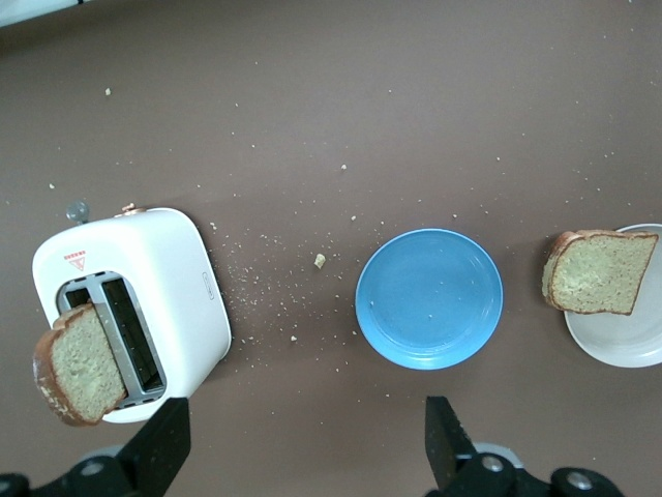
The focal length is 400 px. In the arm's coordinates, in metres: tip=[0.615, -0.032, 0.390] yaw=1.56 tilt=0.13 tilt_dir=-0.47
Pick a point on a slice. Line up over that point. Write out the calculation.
Slice: at (77, 373)
Where the gripper would land: (343, 239)
Error right in the picture ≈ -0.246 m
Error up in the picture ≈ -0.090 m
Picture right, in the arm's axes = (cos(yaw), sin(yaw)) = (cos(1.56), sin(1.56)) = (0.011, 1.000)
Picture up, in the arm's axes = (-sin(yaw), cos(yaw)) = (-1.000, 0.011)
Move = error right × picture right + error up × picture up = -0.246 × (0.011, 1.000) + (-0.090) × (-1.000, 0.011) = (0.087, -0.247) m
Goal = tip + move = (0.615, -0.032) + (0.087, -0.247) = (0.702, -0.279) m
Length of the move = √(0.087² + (-0.247)²) = 0.262 m
Already lined up (within 0.02 m)? 0.262 ≥ 0.02, so no
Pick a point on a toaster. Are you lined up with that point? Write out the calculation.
Toaster: at (137, 263)
Where the gripper would land: (343, 239)
Error right in the picture ≈ -0.204 m
Error up in the picture ≈ 0.004 m
Picture right, in the arm's axes = (cos(yaw), sin(yaw)) = (cos(1.56), sin(1.56)) = (0.011, 1.000)
Picture up, in the arm's axes = (-sin(yaw), cos(yaw)) = (-1.000, 0.011)
Move = error right × picture right + error up × picture up = -0.204 × (0.011, 1.000) + 0.004 × (-1.000, 0.011) = (-0.006, -0.204) m
Goal = tip + move = (0.615, -0.032) + (-0.006, -0.204) = (0.609, -0.236) m
Length of the move = √((-0.006)² + (-0.204)²) = 0.204 m
Lined up (within 0.02 m)? 0.204 ≥ 0.02, so no
